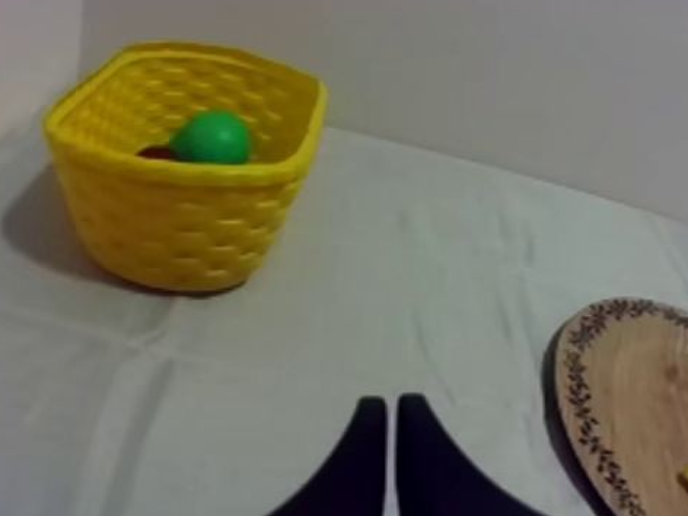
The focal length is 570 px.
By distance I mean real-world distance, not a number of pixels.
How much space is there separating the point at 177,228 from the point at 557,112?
47.6cm

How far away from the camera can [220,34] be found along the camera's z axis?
60.0cm

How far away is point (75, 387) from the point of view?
0.290m

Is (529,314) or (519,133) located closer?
(529,314)

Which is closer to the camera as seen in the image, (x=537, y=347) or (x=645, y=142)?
(x=537, y=347)

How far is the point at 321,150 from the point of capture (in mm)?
594

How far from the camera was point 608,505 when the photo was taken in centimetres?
28.3

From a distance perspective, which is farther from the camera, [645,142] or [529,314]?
[645,142]

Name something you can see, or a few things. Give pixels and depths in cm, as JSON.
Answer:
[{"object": "board", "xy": [646, 384], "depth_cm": 38.6}, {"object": "basket", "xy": [181, 207], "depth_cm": 31.0}]

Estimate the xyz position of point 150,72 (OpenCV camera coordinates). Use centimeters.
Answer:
(-16.7, -15.9, 44.6)

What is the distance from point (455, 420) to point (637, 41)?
495 mm

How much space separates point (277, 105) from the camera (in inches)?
18.72

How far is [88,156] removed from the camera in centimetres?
28.8

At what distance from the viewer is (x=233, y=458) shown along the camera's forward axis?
28.1 centimetres

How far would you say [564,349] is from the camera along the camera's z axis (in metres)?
0.394

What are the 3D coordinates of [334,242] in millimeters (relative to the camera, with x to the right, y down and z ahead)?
(-8, -13, 463)

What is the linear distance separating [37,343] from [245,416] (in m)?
0.138

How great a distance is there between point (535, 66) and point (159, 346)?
49.6 cm
